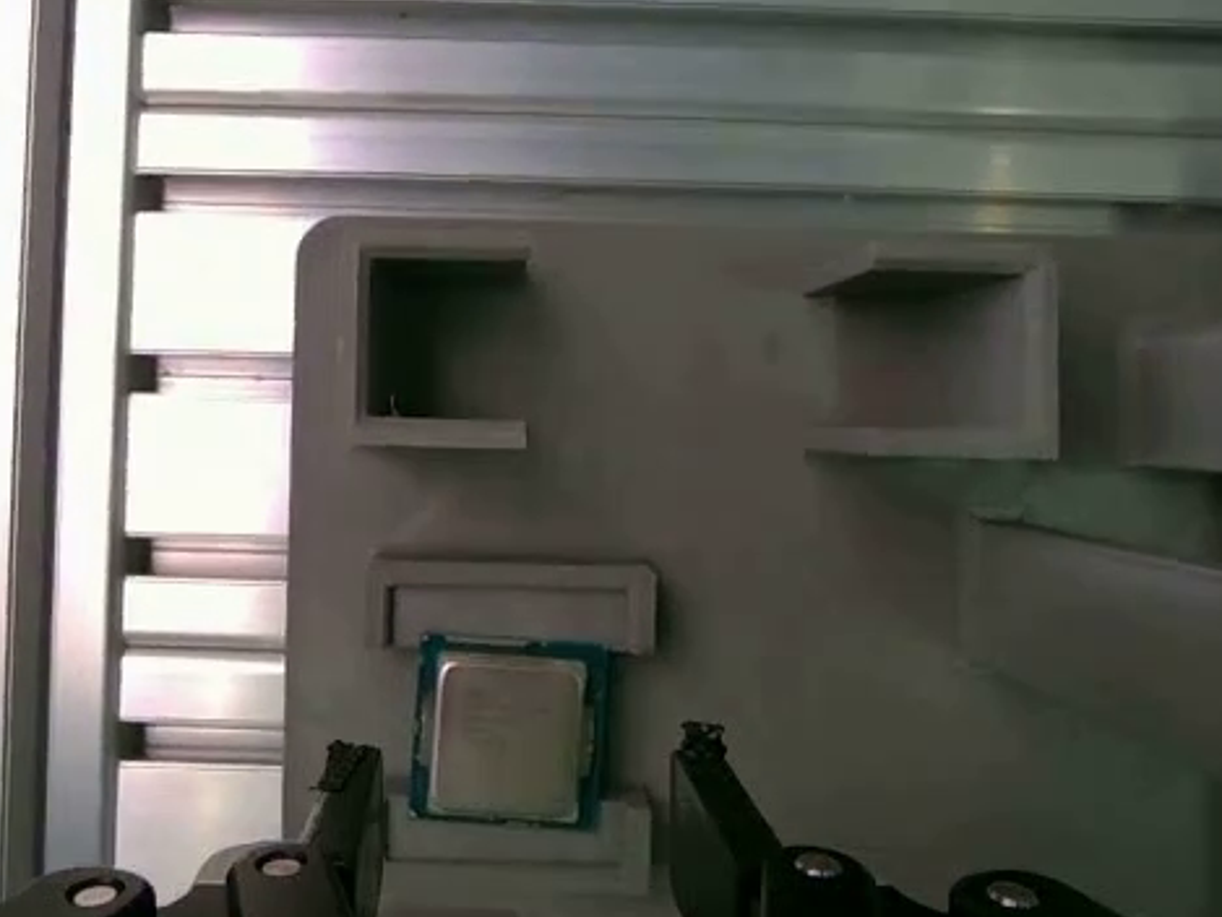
gripper opening for the small square silvery cpu: 0.038 meters
